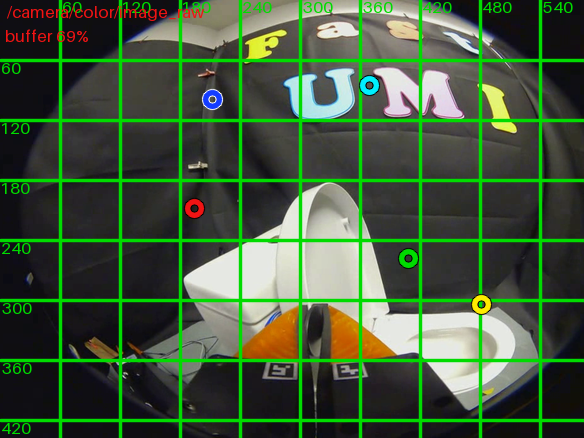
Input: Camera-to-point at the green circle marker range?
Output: approx. 72.2 cm
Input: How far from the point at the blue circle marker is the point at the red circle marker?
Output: approx. 70.7 cm
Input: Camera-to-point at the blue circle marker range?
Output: approx. 89.7 cm
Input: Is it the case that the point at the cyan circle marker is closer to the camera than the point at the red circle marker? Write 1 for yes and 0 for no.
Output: 1
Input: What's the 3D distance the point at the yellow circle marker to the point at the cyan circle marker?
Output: approx. 134.3 cm
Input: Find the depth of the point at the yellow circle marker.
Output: approx. 62.2 cm
